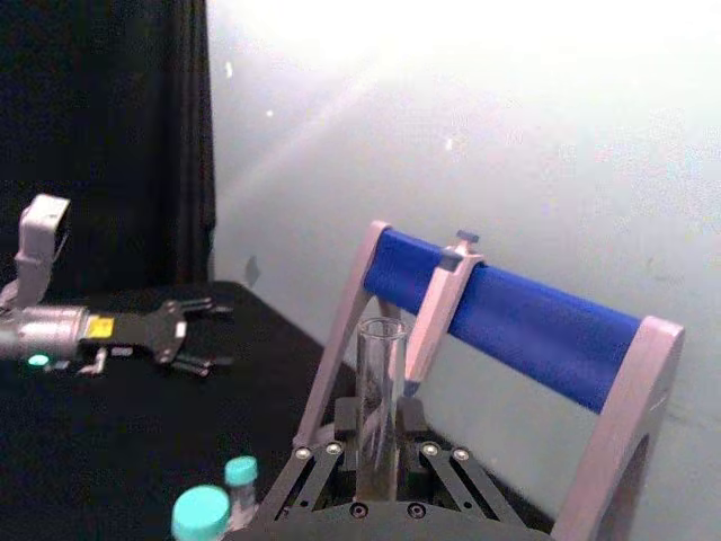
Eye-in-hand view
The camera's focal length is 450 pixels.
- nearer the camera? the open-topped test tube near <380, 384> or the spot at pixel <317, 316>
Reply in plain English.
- I'd say the open-topped test tube near <380, 384>.
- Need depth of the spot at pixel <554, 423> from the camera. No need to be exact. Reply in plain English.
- I'd estimate 0.46 m.
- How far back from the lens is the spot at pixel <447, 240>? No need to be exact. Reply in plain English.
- Roughly 0.54 m from the viewpoint.
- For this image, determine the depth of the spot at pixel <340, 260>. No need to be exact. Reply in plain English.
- Roughly 0.71 m from the viewpoint.
